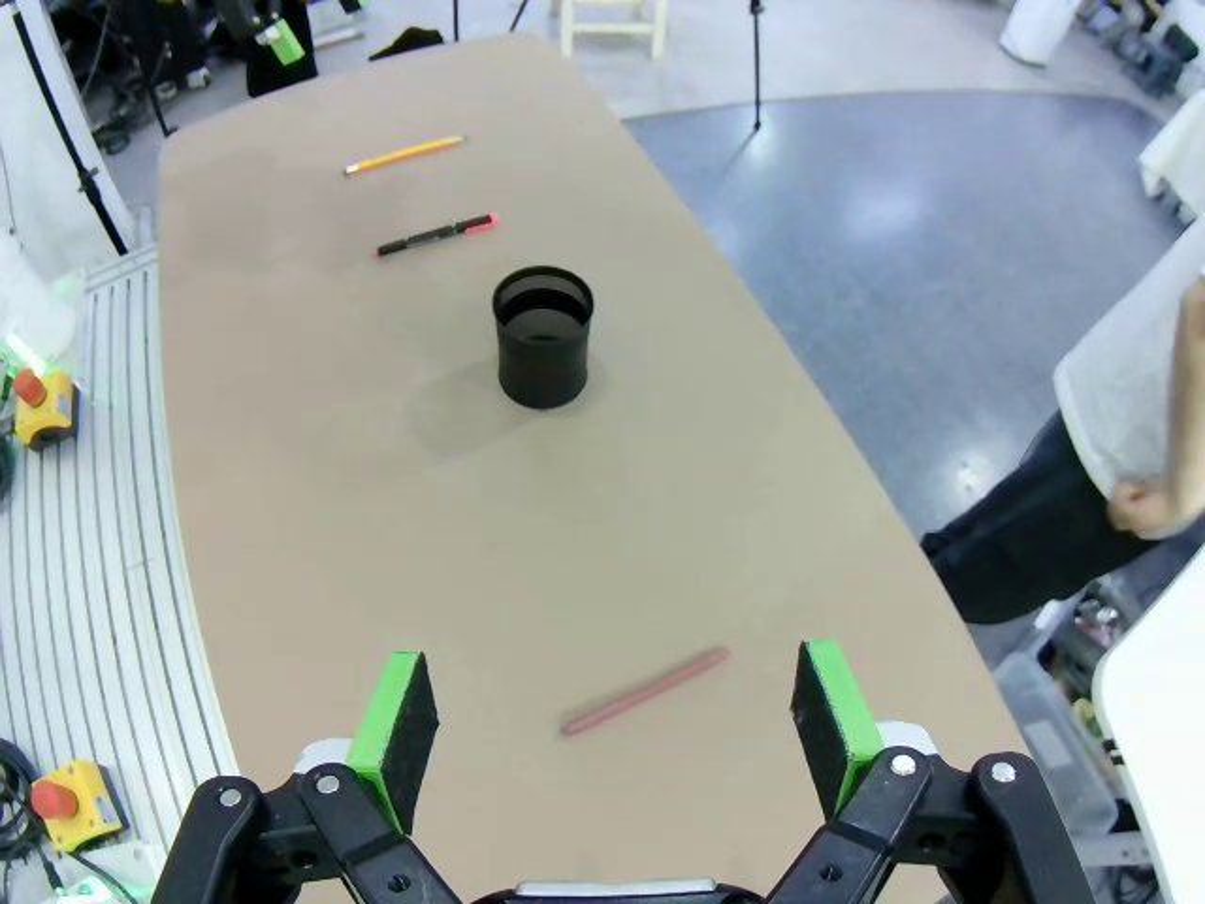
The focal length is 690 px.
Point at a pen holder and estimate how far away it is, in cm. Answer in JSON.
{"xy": [541, 302], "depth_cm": 57.2}
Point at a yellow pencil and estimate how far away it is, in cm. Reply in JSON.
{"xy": [445, 142], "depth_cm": 76.0}
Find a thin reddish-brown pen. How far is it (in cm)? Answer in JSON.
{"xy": [718, 654], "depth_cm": 51.5}
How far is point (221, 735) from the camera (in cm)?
56.8
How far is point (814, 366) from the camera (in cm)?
182.5
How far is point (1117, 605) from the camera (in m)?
1.31
